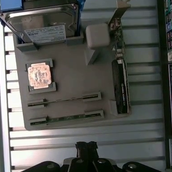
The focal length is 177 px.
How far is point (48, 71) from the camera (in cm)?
34.6
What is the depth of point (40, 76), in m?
0.346
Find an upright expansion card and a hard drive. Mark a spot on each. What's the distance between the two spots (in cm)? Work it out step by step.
Upright expansion card: at (120, 84), depth ~ 28.8 cm
Hard drive: at (42, 22), depth ~ 24.5 cm
Offset across the image ~ 14.7 cm
Depth offset = 28.8 - 24.5 = 4.3 cm
Straight-line distance = sqrt(offset across the image**2 + depth offset**2) = sqrt(14.7**2 + 4.3**2) = 15.3 cm
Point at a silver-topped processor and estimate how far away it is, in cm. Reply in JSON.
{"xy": [40, 75], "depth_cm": 34.6}
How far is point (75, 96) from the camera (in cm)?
35.9
